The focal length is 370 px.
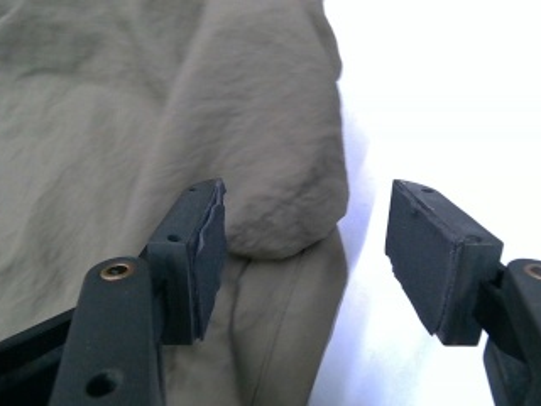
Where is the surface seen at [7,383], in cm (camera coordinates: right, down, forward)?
(-4.4, 3.0, 6.2)

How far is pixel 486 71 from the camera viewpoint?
0.17 meters

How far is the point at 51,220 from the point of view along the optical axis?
193 millimetres

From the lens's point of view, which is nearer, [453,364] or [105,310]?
[105,310]

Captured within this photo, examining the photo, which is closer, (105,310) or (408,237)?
(105,310)

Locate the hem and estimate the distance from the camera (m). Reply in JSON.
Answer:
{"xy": [286, 203], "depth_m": 0.147}

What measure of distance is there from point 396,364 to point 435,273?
6.8 cm

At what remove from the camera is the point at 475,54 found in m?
0.17

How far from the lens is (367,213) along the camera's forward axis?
6.11 inches

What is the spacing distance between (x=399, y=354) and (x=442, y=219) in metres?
0.07

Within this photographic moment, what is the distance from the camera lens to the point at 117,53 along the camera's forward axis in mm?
230

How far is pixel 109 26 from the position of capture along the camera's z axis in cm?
24.0

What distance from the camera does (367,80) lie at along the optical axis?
0.595 ft

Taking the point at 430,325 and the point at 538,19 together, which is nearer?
the point at 430,325

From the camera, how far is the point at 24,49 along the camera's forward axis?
0.828ft

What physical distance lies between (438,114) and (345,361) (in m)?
0.12

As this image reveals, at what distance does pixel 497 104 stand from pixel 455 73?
25mm

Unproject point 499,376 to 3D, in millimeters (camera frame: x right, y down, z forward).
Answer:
(44, 33, 68)
